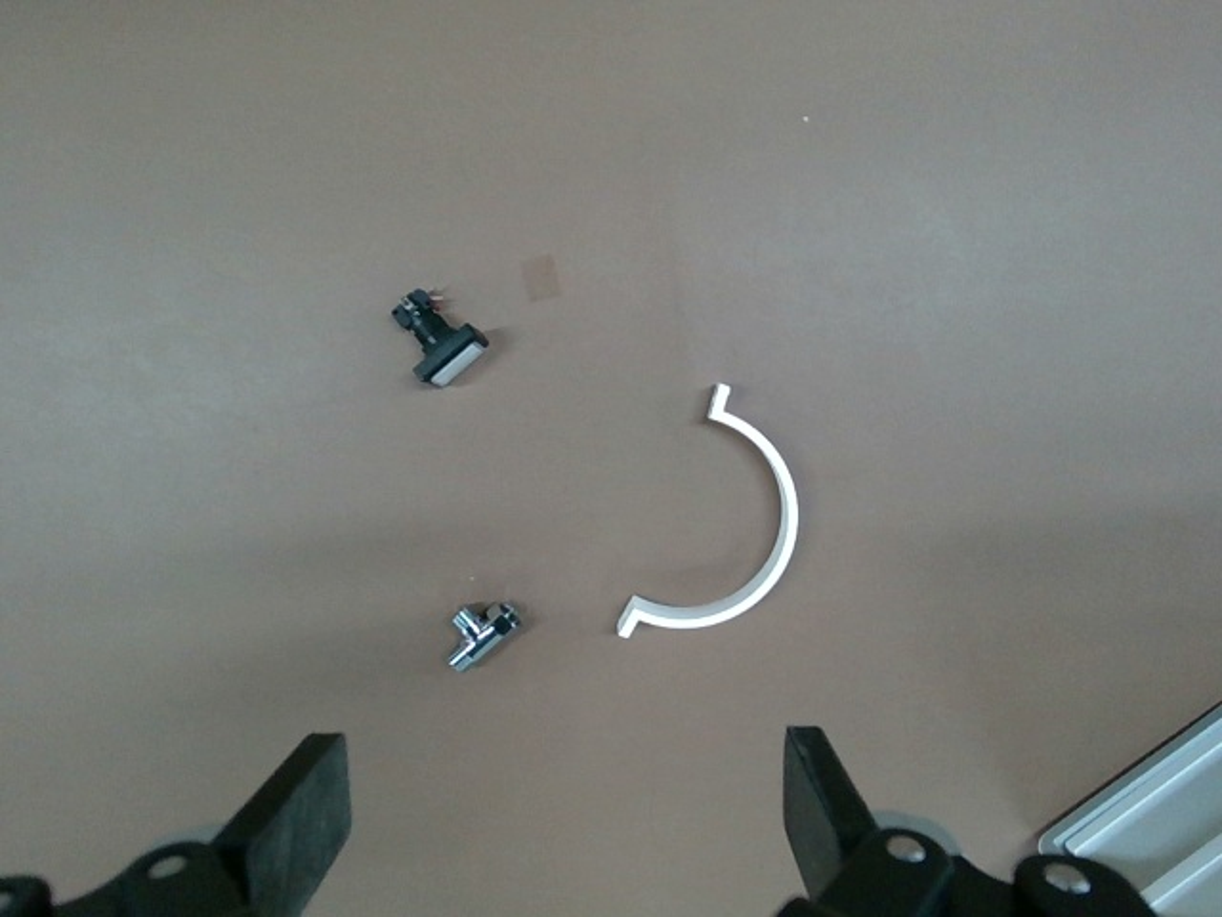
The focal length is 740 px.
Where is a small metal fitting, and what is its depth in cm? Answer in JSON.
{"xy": [485, 625], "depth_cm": 53.8}
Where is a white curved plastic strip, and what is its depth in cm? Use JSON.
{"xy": [638, 612], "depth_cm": 53.8}
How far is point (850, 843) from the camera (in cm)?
11.2
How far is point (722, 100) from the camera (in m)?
0.51
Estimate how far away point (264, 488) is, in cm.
54.2
